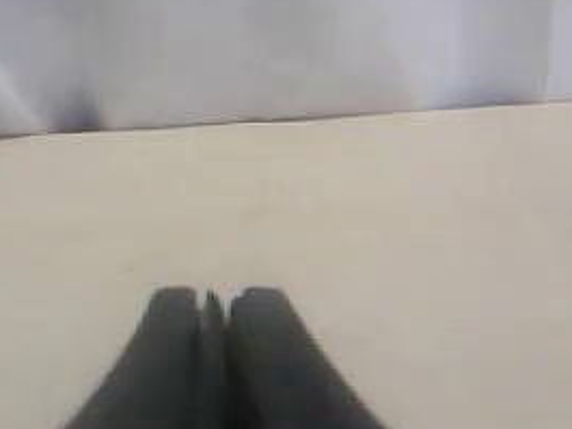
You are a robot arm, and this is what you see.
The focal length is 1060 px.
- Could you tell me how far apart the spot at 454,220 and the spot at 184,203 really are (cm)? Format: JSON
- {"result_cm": 15.8}
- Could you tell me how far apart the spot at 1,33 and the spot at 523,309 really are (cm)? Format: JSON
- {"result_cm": 38.3}
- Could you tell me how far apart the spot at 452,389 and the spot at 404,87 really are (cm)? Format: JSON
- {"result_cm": 28.9}
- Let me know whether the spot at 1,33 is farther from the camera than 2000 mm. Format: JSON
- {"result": false}
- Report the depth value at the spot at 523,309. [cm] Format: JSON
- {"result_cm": 52.1}
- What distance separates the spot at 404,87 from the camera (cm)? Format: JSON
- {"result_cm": 71.2}
